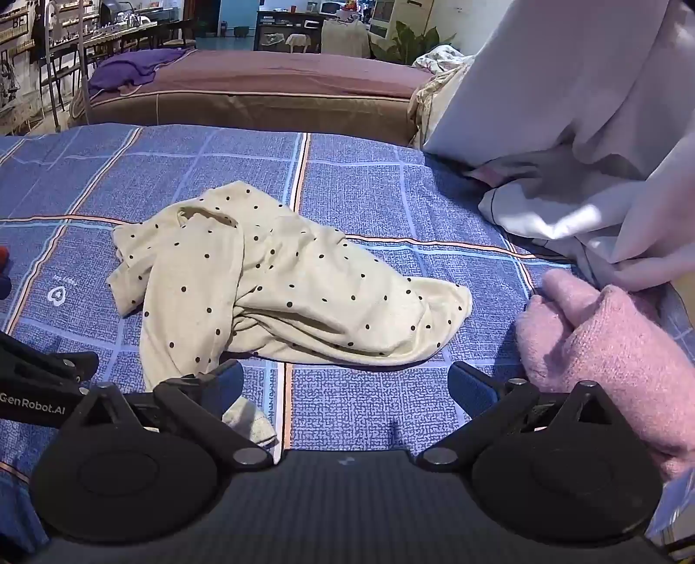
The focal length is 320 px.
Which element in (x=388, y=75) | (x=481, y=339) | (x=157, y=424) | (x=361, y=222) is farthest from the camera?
(x=388, y=75)

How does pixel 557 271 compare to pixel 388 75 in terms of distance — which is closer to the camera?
pixel 557 271

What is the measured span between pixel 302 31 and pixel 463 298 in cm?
470.7

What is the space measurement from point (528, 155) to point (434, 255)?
0.749 ft

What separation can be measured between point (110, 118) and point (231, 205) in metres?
0.80

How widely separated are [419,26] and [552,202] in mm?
2280

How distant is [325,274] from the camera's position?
0.878ft

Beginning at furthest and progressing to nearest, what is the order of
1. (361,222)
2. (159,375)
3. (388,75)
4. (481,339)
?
(388,75) → (361,222) → (481,339) → (159,375)

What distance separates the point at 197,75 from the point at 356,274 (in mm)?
923

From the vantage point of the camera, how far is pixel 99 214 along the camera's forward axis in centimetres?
31.7

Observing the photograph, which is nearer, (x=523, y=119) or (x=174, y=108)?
(x=523, y=119)

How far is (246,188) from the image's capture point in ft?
1.11

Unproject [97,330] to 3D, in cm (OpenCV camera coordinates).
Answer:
(-24.1, 4.1, 23.6)

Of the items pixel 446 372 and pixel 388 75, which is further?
pixel 388 75

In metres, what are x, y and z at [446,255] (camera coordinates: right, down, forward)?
(0.116, -0.038, 0.383)

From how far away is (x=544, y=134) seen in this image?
13.39 inches

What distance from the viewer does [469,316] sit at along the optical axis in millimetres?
325

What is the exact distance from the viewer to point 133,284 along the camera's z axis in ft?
0.79

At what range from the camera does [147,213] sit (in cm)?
34.4

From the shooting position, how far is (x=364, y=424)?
9.45 inches

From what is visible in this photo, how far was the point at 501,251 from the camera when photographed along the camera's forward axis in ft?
1.34

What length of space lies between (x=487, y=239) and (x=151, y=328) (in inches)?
15.76

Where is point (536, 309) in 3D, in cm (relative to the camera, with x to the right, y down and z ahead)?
(19.2, 2.4, 29.7)
